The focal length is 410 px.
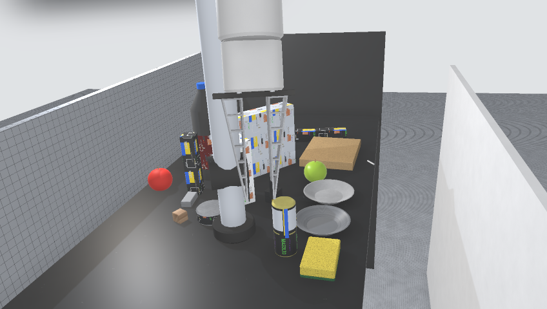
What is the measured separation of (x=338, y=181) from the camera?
1.22 meters

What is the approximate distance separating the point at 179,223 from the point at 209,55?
0.50m

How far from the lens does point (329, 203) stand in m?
1.13

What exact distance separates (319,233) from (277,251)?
5.17 inches

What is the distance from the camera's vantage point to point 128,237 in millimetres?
1045

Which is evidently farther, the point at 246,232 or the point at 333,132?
the point at 333,132

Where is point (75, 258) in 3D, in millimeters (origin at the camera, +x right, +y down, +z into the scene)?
(-471, 248, 973)

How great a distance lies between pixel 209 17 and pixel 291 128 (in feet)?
2.19

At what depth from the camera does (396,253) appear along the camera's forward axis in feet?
7.50

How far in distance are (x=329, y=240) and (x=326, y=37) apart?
3.622 feet

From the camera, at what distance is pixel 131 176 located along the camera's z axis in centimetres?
129.8

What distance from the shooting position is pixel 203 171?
4.327 feet

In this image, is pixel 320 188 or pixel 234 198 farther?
pixel 320 188

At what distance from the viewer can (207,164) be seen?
1.30 meters

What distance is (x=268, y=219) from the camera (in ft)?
3.57

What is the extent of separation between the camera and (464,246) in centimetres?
122.9

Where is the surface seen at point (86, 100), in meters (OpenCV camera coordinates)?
(-0.498, -0.143, 1.085)

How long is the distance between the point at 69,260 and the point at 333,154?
85.3 cm

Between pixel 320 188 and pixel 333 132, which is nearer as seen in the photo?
pixel 320 188

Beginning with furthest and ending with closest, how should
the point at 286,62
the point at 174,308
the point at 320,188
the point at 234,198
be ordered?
the point at 286,62 > the point at 320,188 > the point at 234,198 > the point at 174,308

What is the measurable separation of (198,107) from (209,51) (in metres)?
0.48

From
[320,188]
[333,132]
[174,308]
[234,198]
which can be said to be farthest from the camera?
[333,132]

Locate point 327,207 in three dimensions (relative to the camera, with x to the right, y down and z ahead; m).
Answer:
(0.144, 0.142, 1.089)
